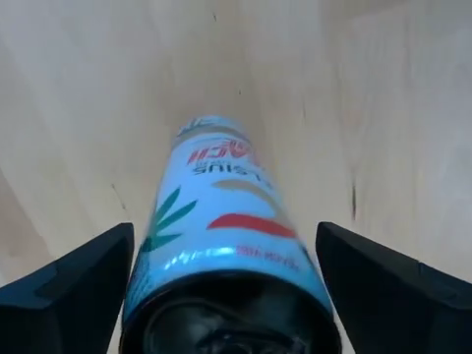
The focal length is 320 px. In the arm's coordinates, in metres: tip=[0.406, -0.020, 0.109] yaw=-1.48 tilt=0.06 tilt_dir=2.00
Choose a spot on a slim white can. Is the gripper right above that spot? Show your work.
Slim white can: at (224, 245)
Spot straight below the gripper: (220, 236)
Error right in the image ~ -0.001 m
Error up in the image ~ 0.016 m, after correcting for the viewing angle (in raw pixels, the point is below the landing spot)
Image right, in the arm's axes = (cos(yaw), sin(yaw)) = (cos(-1.48), sin(-1.48)) = (0.091, -0.996)
Image up, in the arm's axes = (-sin(yaw), cos(yaw)) = (0.996, 0.091)
Move = error right * image right + error up * image up = -0.001 * (0.091, -0.996) + 0.016 * (0.996, 0.091) = (0.016, 0.002) m
Target = tip + move = (0.406, -0.020) + (0.016, 0.002) = (0.422, -0.018) m
Distance to move = sqrt(0.016**2 + 0.002**2) = 0.016 m
Lined up (within 0.02 m)? 0.016 < 0.02, so yes
